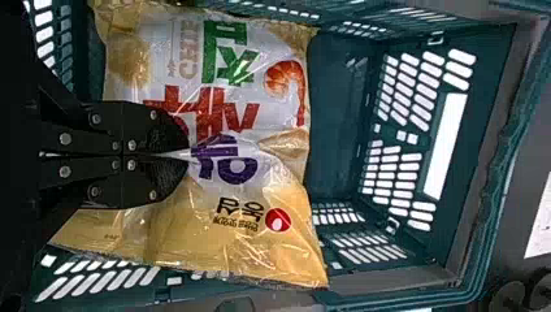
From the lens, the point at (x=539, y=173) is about 1.668 m away.
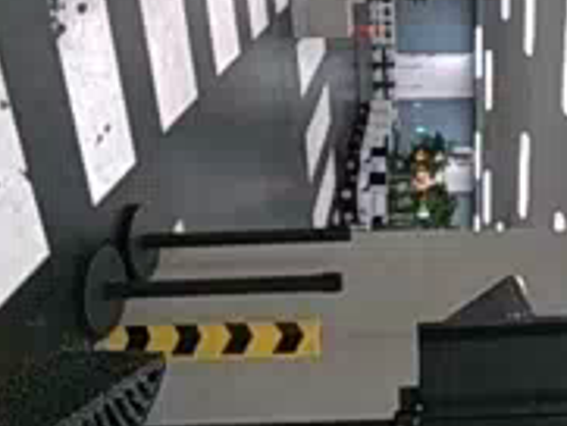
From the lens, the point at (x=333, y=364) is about 2.616 m away.
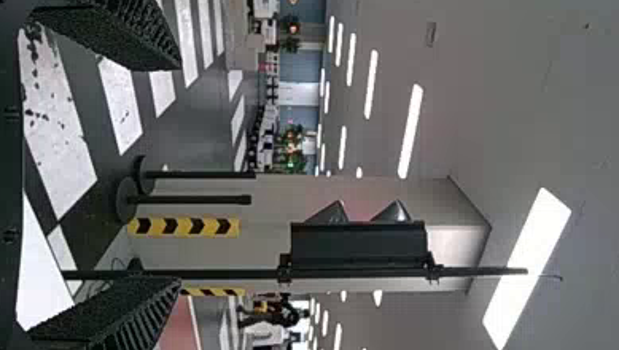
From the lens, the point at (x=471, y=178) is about 2.892 m away.
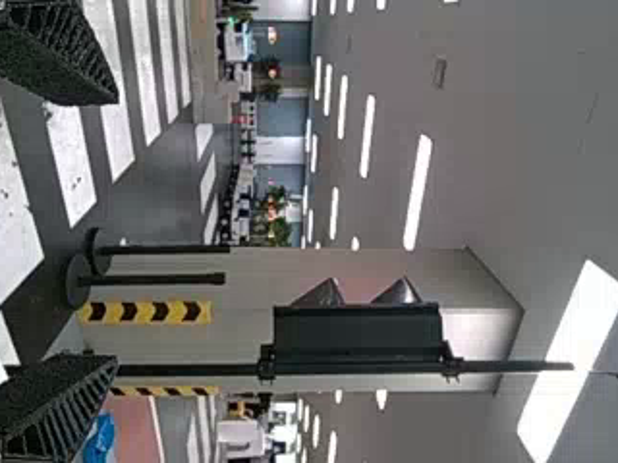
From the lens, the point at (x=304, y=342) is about 1.762 m away.
